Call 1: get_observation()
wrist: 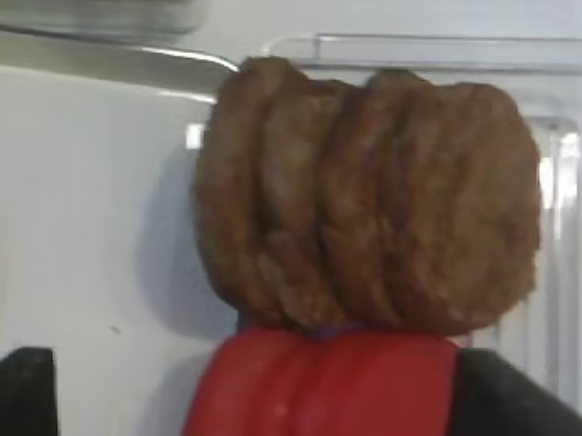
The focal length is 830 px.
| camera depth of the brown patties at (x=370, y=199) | 0.275m |
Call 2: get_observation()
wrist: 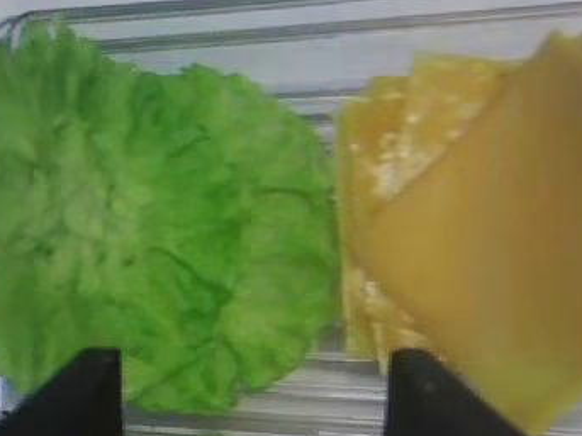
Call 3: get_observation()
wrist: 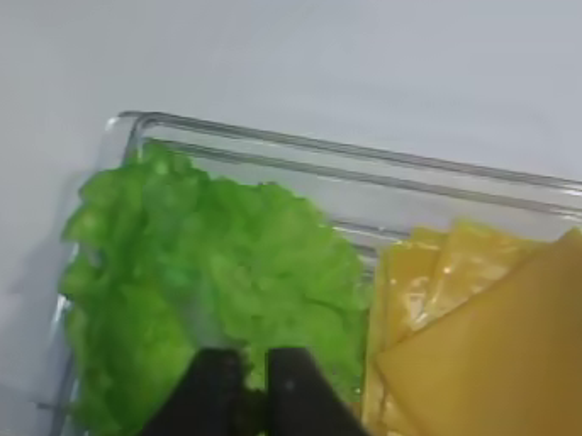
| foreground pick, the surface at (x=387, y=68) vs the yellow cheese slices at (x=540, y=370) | the yellow cheese slices at (x=540, y=370) |
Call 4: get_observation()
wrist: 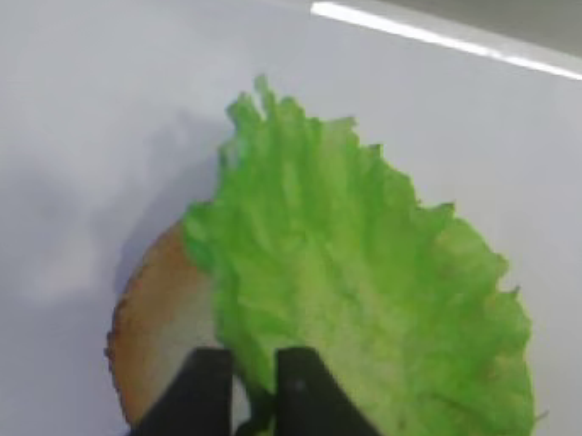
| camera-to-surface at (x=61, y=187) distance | 0.231m |
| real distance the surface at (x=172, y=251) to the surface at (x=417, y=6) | 0.088m |
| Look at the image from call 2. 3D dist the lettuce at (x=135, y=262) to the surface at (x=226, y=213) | 0.034m |
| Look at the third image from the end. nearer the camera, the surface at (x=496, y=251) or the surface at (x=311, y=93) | the surface at (x=496, y=251) |
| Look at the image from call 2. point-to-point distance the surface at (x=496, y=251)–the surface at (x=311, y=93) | 0.096m |
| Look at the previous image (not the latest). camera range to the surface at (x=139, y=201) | 0.277m |
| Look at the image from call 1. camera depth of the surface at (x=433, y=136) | 0.277m |
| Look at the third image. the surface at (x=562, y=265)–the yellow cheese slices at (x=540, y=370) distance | 0.040m |
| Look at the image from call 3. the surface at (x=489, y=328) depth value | 0.305m |
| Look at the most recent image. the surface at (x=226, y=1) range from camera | 0.223m |
